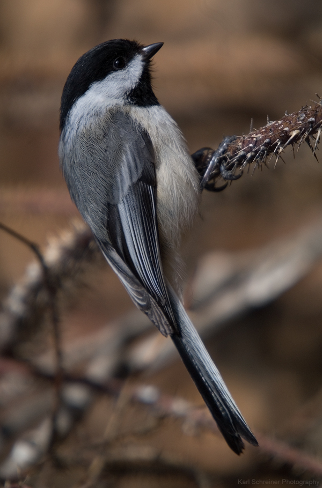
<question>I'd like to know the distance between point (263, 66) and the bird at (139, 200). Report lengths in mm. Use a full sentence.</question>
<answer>The estimated distance from the bird at (139, 200) to point (263, 66) is 98 mm.</answer>
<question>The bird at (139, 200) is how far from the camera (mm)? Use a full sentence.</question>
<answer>The camera is separated from the bird at (139, 200) by 176 mm.</answer>
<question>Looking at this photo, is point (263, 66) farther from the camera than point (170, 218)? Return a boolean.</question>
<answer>True</answer>
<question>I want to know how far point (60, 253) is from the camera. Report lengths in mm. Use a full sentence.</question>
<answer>Point (60, 253) is at a depth of 190 mm.</answer>
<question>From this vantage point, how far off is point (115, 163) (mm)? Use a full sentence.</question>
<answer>Measured from the camera, point (115, 163) is 178 mm away.</answer>
